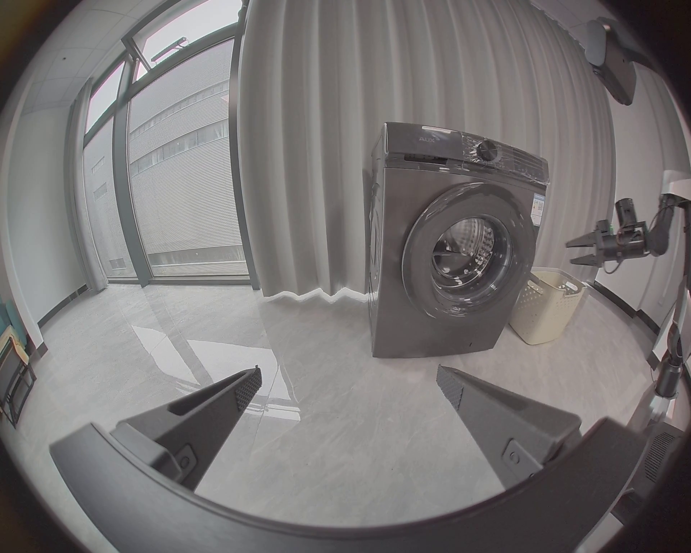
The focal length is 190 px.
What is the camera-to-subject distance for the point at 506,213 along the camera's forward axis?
462 millimetres

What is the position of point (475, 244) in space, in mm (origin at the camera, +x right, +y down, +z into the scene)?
(480, -113, 594)

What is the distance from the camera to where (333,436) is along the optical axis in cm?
47.5

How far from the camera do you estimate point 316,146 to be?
2.703 ft

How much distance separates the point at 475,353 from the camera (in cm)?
73.2

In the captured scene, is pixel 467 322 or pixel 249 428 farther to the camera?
pixel 467 322

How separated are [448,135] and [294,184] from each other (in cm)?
77.7

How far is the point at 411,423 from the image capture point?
49.8 centimetres

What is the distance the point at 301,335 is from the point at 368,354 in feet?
1.140

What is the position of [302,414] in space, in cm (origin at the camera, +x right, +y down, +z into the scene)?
(-14.3, 47.7, 54.2)

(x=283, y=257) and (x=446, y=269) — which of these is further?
(x=283, y=257)

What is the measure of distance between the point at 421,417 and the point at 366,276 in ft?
2.610

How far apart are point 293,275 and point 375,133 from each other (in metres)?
0.937

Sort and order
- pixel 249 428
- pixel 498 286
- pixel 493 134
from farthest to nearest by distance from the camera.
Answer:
pixel 493 134, pixel 498 286, pixel 249 428

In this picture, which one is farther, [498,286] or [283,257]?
[283,257]

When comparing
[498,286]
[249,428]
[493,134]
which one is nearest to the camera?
[249,428]

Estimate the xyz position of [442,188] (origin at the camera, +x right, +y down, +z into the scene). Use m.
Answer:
(0.269, -0.241, 0.451)

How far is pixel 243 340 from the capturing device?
0.857 metres

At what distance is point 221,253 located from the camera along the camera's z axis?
4.510ft

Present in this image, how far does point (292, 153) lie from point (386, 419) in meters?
1.235

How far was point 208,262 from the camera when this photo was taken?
1422 mm

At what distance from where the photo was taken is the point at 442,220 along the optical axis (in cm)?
48.9

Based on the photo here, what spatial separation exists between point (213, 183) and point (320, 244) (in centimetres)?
92.6
